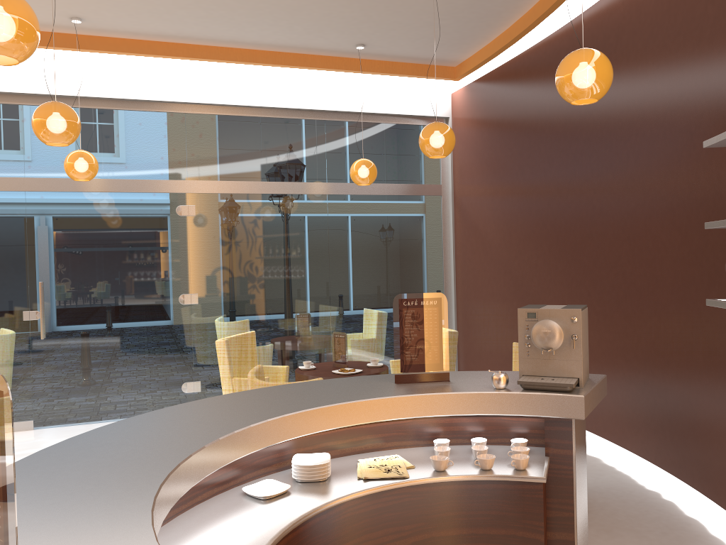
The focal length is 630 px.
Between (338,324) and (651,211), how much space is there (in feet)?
13.3

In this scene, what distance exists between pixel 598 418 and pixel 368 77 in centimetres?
461

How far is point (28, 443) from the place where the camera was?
20.0 feet

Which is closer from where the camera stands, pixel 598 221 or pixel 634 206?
pixel 634 206

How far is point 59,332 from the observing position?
668 cm

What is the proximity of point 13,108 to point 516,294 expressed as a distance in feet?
18.5

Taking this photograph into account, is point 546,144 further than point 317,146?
No

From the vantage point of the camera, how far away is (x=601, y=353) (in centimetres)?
539

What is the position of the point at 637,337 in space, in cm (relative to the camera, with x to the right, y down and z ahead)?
(212, 50, 486)

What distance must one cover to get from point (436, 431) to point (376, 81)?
574 centimetres

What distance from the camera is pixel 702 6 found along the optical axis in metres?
3.92

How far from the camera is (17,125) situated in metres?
6.54

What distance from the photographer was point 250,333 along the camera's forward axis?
6.19 m

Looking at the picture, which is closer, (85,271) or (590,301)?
(590,301)

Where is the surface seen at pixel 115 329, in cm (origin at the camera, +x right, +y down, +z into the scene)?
(-270, 62, 686)

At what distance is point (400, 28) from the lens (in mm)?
6325

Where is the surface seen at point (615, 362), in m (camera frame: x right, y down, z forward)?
(2.08, 0.75, 5.19)

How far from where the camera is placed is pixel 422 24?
6227 millimetres

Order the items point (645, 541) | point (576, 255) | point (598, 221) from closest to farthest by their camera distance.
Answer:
point (645, 541)
point (598, 221)
point (576, 255)

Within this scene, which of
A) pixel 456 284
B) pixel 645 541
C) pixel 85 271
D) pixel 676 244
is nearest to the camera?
pixel 645 541

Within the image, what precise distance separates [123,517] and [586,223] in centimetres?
493

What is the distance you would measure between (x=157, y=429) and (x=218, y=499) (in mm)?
345

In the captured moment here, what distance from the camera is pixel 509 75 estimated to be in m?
6.80
